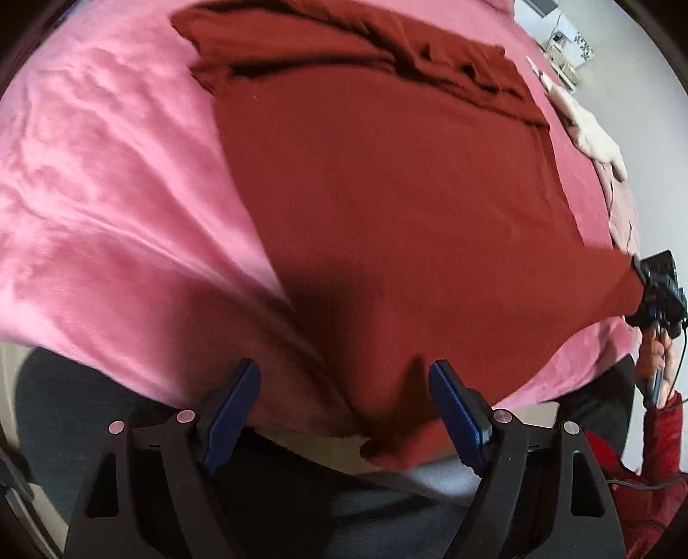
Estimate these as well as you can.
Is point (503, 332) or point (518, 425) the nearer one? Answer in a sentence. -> Point (518, 425) is nearer the lens.
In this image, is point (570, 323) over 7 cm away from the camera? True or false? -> True.
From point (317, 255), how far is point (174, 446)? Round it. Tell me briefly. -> 11 cm
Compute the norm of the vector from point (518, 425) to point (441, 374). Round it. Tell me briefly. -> Roughly 4 cm in a straight line.
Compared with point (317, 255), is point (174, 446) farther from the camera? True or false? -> False.
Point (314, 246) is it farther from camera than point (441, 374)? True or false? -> True.
